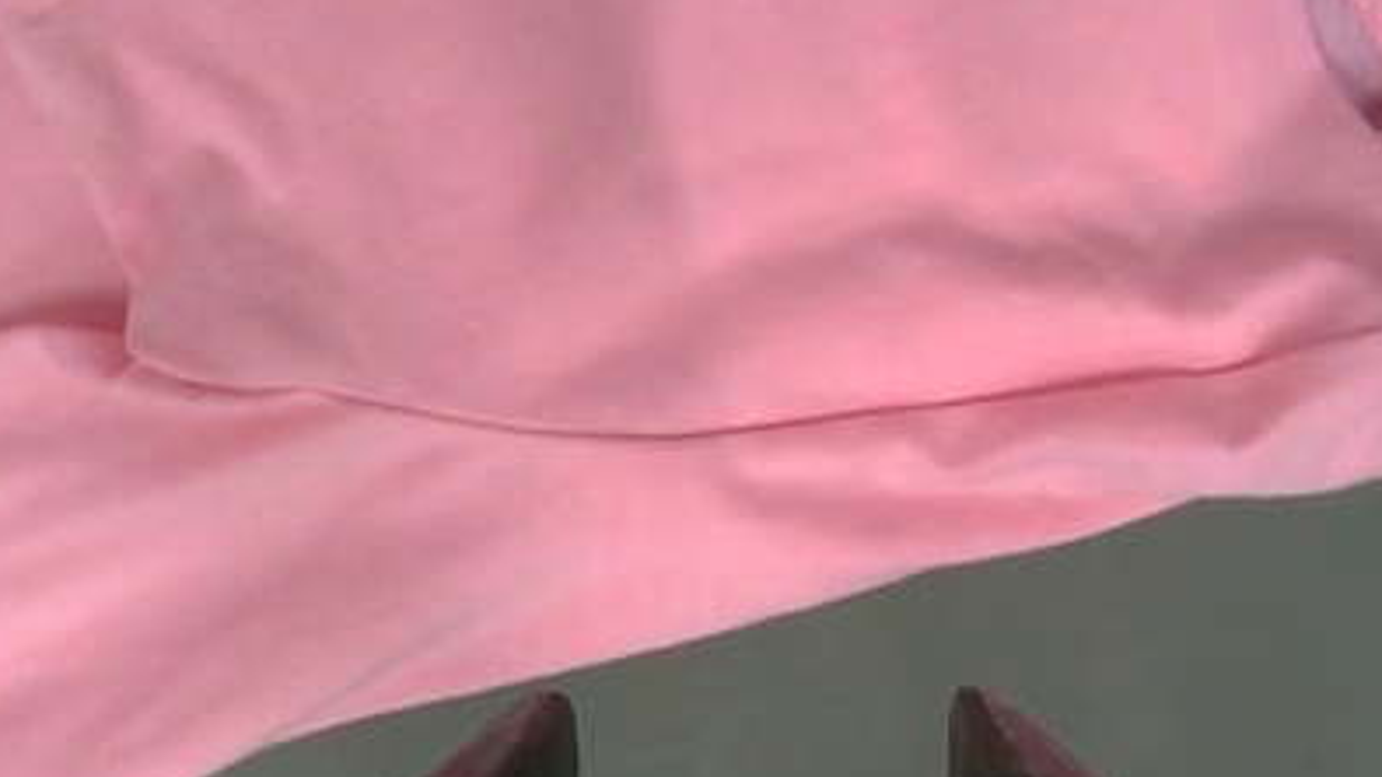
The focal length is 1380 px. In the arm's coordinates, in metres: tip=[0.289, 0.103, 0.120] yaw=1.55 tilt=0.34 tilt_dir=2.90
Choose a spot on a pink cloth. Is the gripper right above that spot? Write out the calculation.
Pink cloth: at (369, 194)
Going straight down, the gripper lands at: (723, 351)
Gap right in the image ~ -0.056 m
Gap up in the image ~ 0.028 m
Image right, in the arm's axes = (cos(yaw), sin(yaw)) = (cos(1.55), sin(1.55)) = (0.021, 1.000)
Image up, in the arm's axes = (-sin(yaw), cos(yaw)) = (-1.000, 0.021)
Move = gap right * image right + gap up * image up = -0.056 * (0.021, 1.000) + 0.028 * (-1.000, 0.021) = (-0.029, -0.055) m
Goal = tip + move = (0.289, 0.103) + (-0.029, -0.055) = (0.260, 0.048) m
Distance to move = sqrt((-0.029)**2 + (-0.055)**2) = 0.062 m
Lined up (within 0.02 m)? 0.062 >= 0.02, so no
